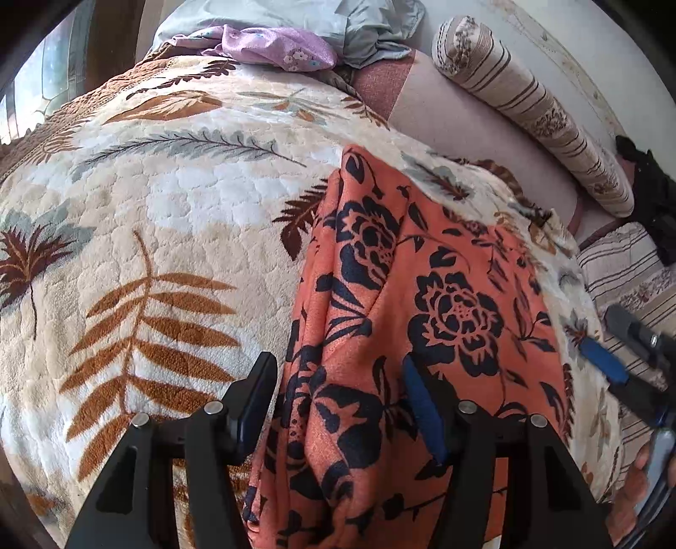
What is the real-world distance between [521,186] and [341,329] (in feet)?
2.13

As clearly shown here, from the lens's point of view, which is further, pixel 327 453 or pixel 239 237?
pixel 239 237

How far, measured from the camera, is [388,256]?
0.14 metres

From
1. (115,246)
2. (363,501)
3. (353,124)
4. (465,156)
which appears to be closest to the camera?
(363,501)

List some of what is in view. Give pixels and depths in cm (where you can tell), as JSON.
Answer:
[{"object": "lilac garment", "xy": [275, 46]}, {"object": "striped bolster", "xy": [527, 105]}, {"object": "leaf-patterned blanket", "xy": [168, 202], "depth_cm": 15.6}]

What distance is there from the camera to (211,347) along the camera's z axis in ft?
0.40

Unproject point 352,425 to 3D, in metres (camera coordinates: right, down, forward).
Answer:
(0.005, 0.046, 0.080)

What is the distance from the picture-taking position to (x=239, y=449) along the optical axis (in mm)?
62

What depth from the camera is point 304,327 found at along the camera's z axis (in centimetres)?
11.2

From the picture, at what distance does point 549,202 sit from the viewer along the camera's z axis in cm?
49.9

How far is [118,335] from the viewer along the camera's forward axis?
9.8 centimetres

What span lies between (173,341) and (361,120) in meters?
0.44

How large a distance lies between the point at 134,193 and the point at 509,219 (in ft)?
1.86

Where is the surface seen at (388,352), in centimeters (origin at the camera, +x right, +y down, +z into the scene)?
(2.2, 2.7, 10.8)

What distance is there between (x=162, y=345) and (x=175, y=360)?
1.1cm

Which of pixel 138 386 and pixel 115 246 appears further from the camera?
pixel 115 246

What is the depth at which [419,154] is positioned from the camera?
38.9 centimetres

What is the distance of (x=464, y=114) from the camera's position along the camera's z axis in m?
0.42
